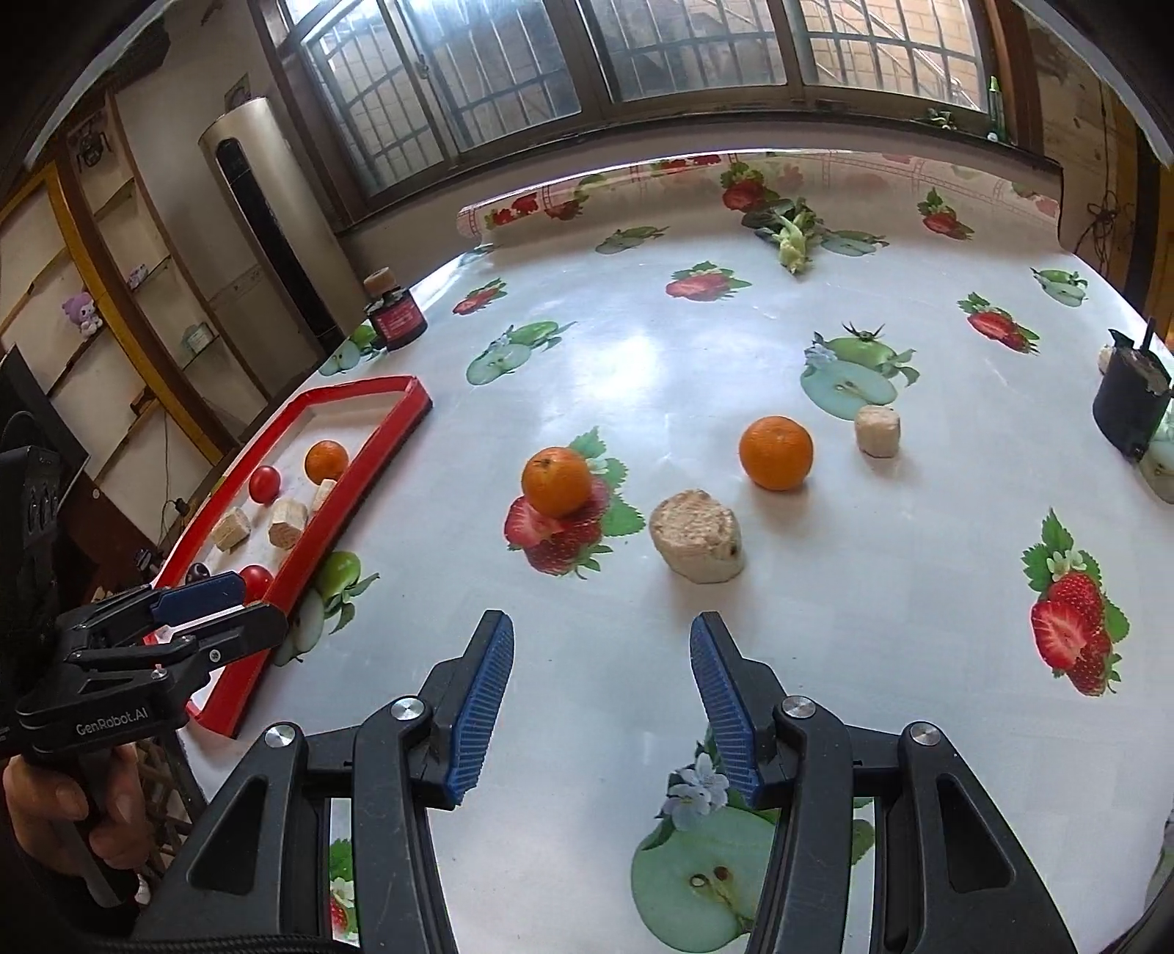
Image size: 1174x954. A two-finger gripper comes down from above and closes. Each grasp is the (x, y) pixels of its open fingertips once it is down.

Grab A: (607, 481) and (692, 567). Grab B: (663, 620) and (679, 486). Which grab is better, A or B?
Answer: B

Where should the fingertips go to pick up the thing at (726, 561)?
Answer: [[607, 580], [784, 521]]

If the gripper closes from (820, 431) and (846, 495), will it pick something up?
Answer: No

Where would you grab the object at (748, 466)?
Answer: [[717, 466], [832, 471]]

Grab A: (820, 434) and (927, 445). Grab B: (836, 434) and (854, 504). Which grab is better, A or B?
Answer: A

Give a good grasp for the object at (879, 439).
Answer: [[834, 426], [916, 450]]

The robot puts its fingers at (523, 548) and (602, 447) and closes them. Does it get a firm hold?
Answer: Yes

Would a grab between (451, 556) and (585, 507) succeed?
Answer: No

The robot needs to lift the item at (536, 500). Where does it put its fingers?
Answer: [[514, 520], [611, 470]]

